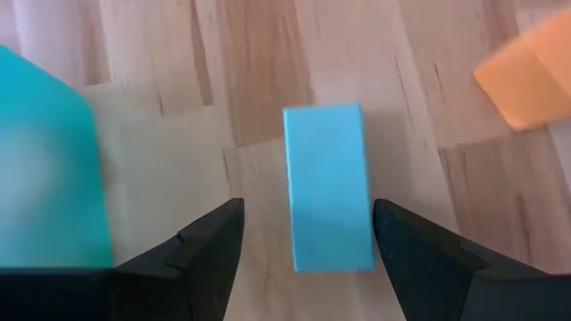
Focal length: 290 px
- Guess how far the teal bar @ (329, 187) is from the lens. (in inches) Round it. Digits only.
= 4
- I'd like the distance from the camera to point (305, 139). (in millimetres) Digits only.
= 107
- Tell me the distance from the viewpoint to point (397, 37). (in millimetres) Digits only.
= 123
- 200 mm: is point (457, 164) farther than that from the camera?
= no
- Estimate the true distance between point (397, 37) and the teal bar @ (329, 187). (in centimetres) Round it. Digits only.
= 7
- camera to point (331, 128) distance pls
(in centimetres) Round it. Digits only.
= 11
